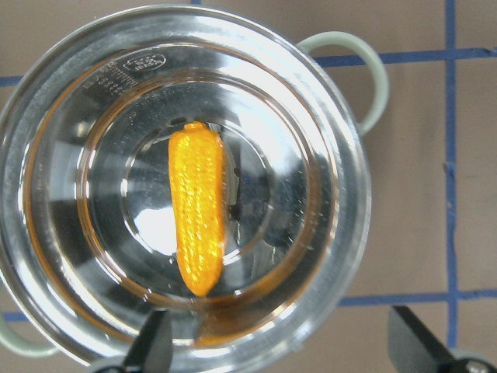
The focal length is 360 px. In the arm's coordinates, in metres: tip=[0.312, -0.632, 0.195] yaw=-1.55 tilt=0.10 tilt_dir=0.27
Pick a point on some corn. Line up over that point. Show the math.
Corn: pixel (196, 147)
Going straight down, the gripper lands at: (269, 257)
Error right in the image ≈ -0.054 m
Error up in the image ≈ 0.090 m
Image right, in the arm's axes = (cos(yaw), sin(yaw)) = (cos(-1.55), sin(-1.55)) = (0.021, -1.000)
Image up, in the arm's axes = (-sin(yaw), cos(yaw)) = (1.000, 0.021)
Move = error right · image right + error up · image up = -0.054 · (0.021, -1.000) + 0.090 · (1.000, 0.021) = (0.089, 0.056) m
Goal = tip + move = (0.312, -0.632) + (0.089, 0.056) = (0.401, -0.576) m
Distance to move = √(0.089² + 0.056²) = 0.105 m
Lined up to begin with (within 0.02 m)? 0.105 ≥ 0.02, so no
